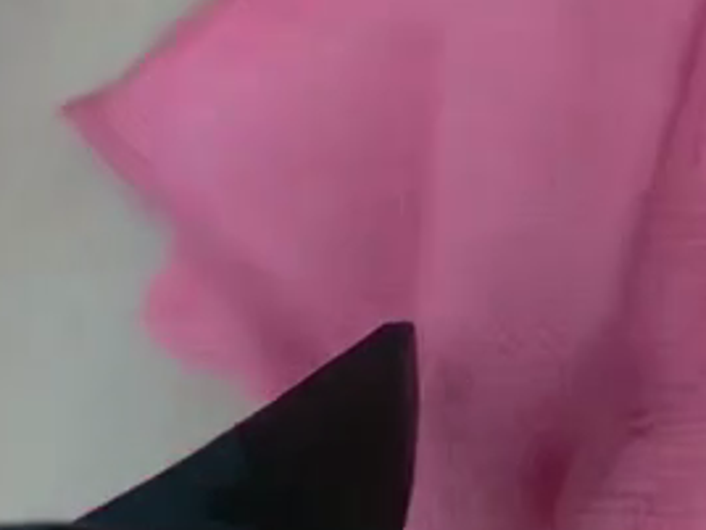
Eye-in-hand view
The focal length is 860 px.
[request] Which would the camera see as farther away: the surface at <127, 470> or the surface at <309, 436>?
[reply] the surface at <127, 470>
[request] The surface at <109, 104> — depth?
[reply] roughly 6.6 in
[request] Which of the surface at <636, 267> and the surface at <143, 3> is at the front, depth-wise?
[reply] the surface at <636, 267>
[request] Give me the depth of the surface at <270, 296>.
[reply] roughly 6.3 in
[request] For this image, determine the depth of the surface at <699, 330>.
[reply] roughly 5.7 in
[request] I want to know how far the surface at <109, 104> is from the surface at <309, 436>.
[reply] roughly 4.4 in
